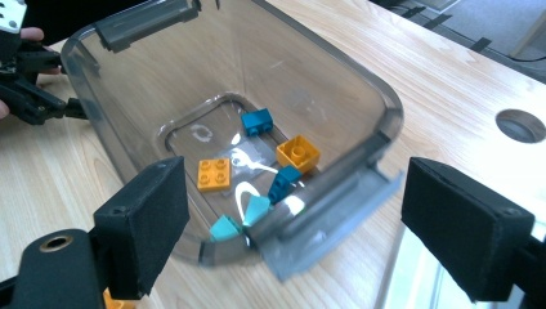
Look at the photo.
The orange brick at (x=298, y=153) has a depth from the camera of 28.9 centimetres.
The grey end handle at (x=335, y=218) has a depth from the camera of 14.9 centimetres.
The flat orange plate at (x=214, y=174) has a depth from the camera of 28.1 centimetres.
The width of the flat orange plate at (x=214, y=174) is 3.3 centimetres.
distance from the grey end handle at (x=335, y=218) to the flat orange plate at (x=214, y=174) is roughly 16.1 centimetres
